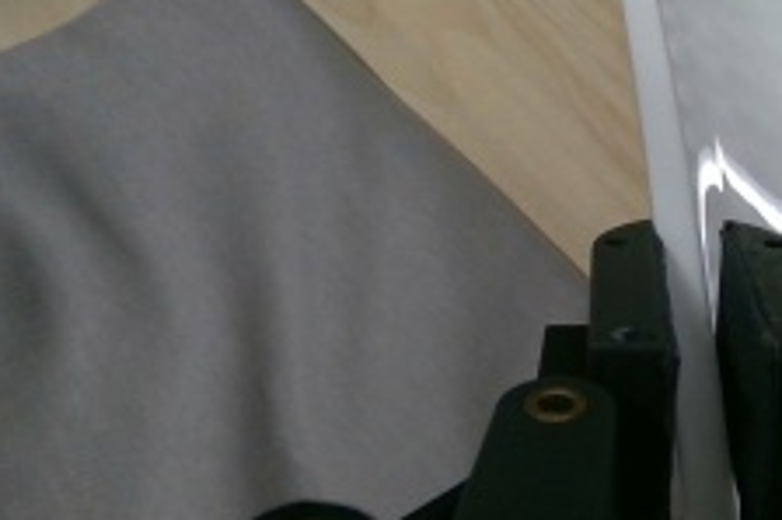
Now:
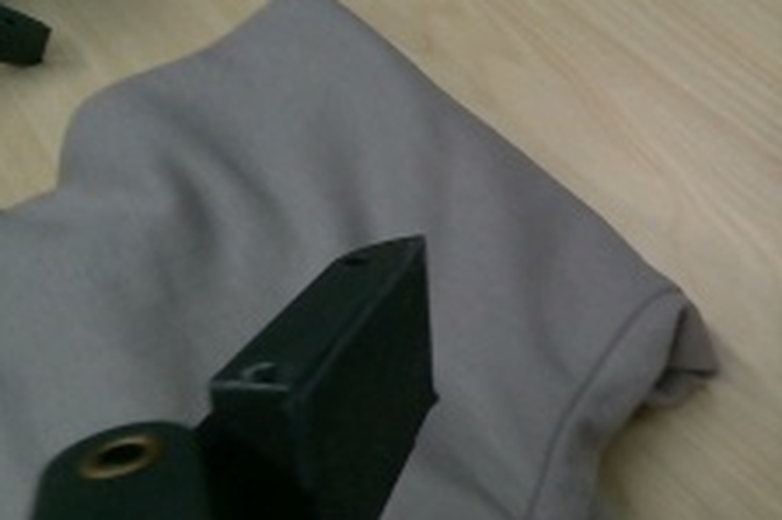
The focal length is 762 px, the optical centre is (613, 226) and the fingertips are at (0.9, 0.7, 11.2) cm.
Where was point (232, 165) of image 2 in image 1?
[87, 207]
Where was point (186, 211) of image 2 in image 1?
[9, 289]
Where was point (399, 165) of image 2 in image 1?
[314, 209]
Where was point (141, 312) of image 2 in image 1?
out of view
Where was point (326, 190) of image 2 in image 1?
[215, 245]
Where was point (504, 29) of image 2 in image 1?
out of view
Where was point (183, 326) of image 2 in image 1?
out of view
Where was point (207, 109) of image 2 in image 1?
[66, 113]
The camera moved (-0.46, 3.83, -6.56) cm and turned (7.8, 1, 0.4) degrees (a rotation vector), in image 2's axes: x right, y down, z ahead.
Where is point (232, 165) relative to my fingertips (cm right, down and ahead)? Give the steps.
In image 1: (87, 207)
Lens distortion: small
Without the rotation = (87, 207) rotated by (-7.8, -1, -0.4) degrees = (64, 315)
Shift in x = 64 − 232 = -168 px
Pixels from centre = 64 − 613 = -549 px
Depth = (focal length × move right − pixels from centre × move ahead) / shift = (762 × (-0.46) − (-549) × (-6.56)) / (-168) = (-350.52 − 3601.44) / (-168) = -3951.96 / (-168) = 23.5 cm
Right of the camera = (x − centre x) × depth / focal length = (232 − 613) × 23.5 / 762 = -11.8 cm
Down from the camera = (y − centre y) × depth / focal length = (165 − 226) × 23.5 / 762 = -1.9 cm
From the fingertips = (right, down, depth) − fingertips = (-11.8, -1.9, 23.5) − (0.9, 0.7, 11.2) = (-12.7, -2.6, 12.3) cm
Between the fingers? no
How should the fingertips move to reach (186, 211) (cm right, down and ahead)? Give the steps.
In image 1: (9, 289)
Lens distortion: small
Without the rotation = (9, 289) rotated by (-7.8, -1, -0.4) degrees = (-25, 401)
Shift in x = -25 − 186 = -211 px
Pixels from centre = -25 − 613 = -638 px
Depth = (focal length × move right − pixels from centre × move ahead) / shift = (762 × (-0.46) − (-638) × (-6.56)) / (-211) = (-350.52 − 4185.28) / (-211) = -4535.8 / (-211) = 21.5 cm
Right of the camera = (x − centre x) × depth / focal length = (186 − 613) × 21.5 / 762 = -12.0 cm
Down from the camera = (y − centre y) × depth / focal length = (211 − 226) × 21.5 / 762 = -0.4 cm
From the fingertips = (right, down, depth) − fingertips = (-12.0, -0.4, 21.5) − (0.9, 0.7, 11.2) = (-12.9, -1.1, 10.3) cm
Between the fingers? no
